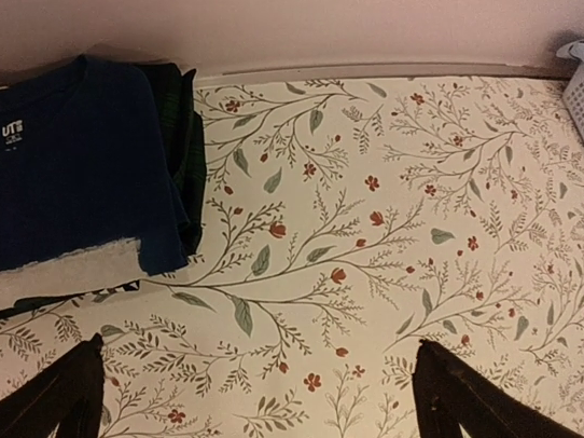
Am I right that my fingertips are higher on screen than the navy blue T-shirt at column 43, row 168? No.
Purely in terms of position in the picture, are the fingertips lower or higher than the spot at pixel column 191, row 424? Higher.
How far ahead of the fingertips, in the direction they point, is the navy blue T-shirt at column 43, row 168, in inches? 6.8 in.
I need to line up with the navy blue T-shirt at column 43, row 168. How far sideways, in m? Left 0.169 m.
